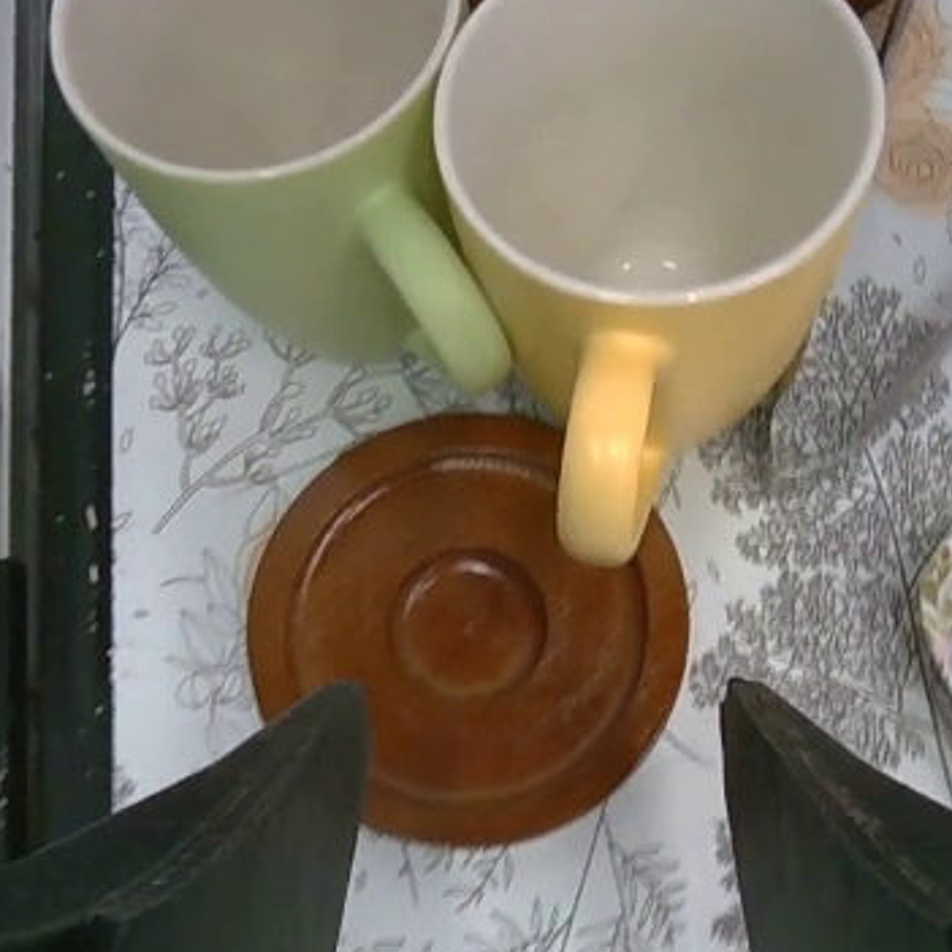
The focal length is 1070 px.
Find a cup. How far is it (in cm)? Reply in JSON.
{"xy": [663, 107], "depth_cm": 23.2}
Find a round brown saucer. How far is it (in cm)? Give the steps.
Location: (516, 665)
Edge pixels: (325, 473), (620, 784)
Size in pixels = sqrt((620 - 325)^2 + (784 - 473)^2) = 429 px
True size ≈ 10.8 cm
Depth = focal length * true size / size in pixels = 1070 * 10.8 / 429 = 26.9 cm
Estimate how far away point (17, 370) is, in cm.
30.9
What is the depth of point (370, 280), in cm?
22.8
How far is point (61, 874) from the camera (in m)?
0.081
